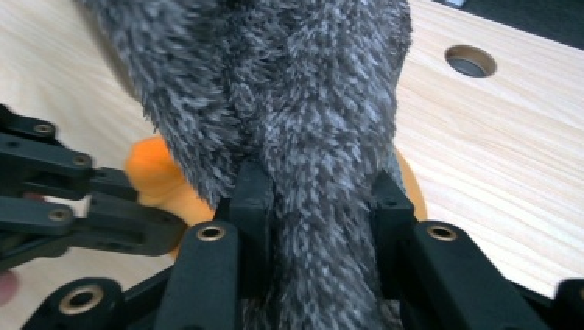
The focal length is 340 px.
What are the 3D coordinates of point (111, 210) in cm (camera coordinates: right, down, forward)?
(-6.8, 1.7, 12.5)

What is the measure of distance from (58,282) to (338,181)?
21.2cm

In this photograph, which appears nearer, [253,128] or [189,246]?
[189,246]

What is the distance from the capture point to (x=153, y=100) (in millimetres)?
83

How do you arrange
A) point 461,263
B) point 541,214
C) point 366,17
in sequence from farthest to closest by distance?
point 541,214, point 366,17, point 461,263

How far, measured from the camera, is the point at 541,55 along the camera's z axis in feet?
1.150

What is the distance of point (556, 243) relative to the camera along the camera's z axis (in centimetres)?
23.8

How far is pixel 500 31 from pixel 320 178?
1.301 feet

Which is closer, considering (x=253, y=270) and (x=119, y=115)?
(x=253, y=270)

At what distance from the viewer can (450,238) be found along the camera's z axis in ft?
0.229

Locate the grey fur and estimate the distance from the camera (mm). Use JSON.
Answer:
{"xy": [284, 70], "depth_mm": 87}

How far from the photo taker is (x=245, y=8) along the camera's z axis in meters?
0.085

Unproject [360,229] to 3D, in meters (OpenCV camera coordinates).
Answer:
(0.015, 0.014, 0.075)

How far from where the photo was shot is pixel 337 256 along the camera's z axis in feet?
0.235

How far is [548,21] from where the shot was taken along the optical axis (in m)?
1.523

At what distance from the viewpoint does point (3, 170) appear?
0.127 m

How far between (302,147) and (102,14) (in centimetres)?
5.5

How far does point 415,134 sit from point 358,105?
222mm
